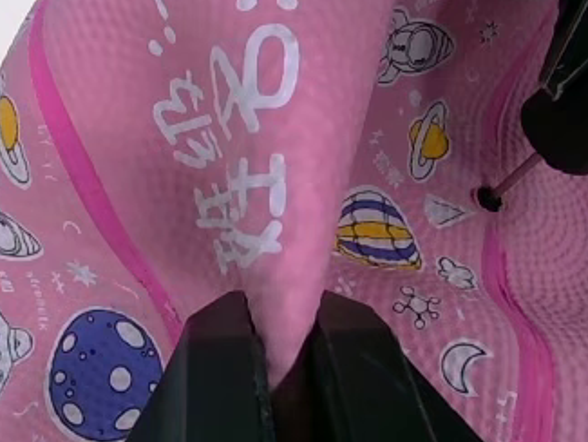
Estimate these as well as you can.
What is the direct line distance between the point at (532, 207) and the point at (241, 350), in mm?
102 millimeters
Need depth of the point at (351, 355) from the camera. Report lengths in mm.
75 millimeters
How far back from the lens is the point at (532, 207), in mm?
157 millimeters
hey which is further back, the point at (409, 232) or the point at (417, 345)
the point at (409, 232)
Estimate the distance between the camera and the point at (145, 15). Report lengths in mm.
96 millimeters
What is the Euclidean distance between the point at (417, 345) and the point at (409, 232), in mm?
40 millimeters
Camera distance of the point at (201, 76), in mm?
91 millimeters
